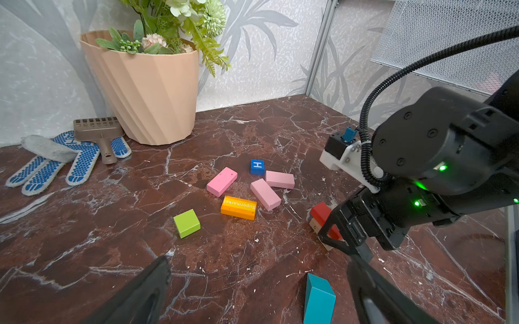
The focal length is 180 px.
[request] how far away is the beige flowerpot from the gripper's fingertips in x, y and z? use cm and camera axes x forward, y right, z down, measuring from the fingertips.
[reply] (22.7, -19.1, -17.7)
